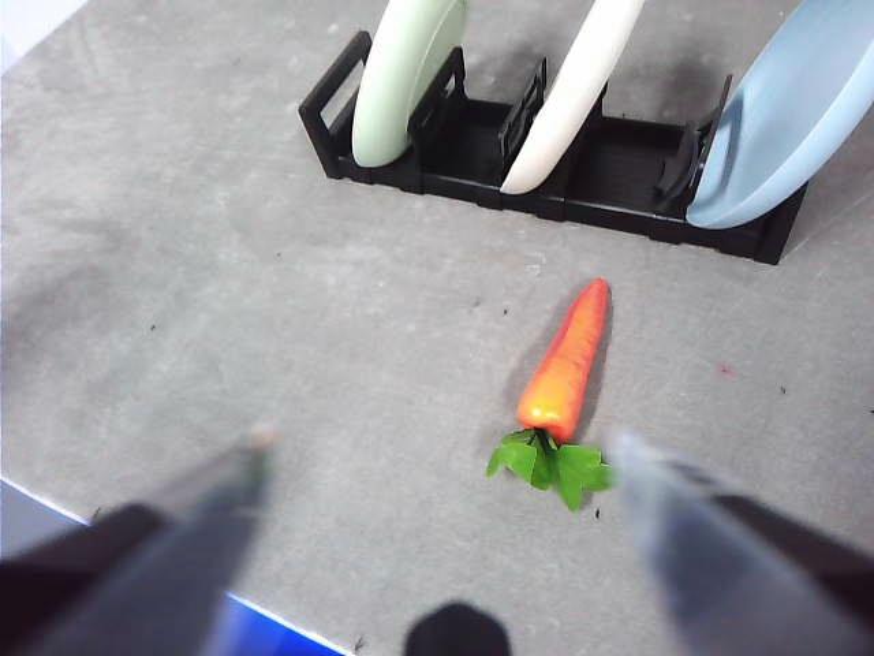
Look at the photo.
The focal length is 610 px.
I need to line up with the green plate seen at x=406, y=75. How far sideways? Reply in plain English.
Approximately 29 millimetres to the left.
What is the Euclidean distance from the gripper fingertips to the orange carrot seen at x=566, y=364? Reply in plain English.
My estimate: 282 millimetres.
Does the TCP fall short of the green plate seen at x=406, y=75 after 500 millimetres along its heading? Write 1 for yes and 0 for no.
0
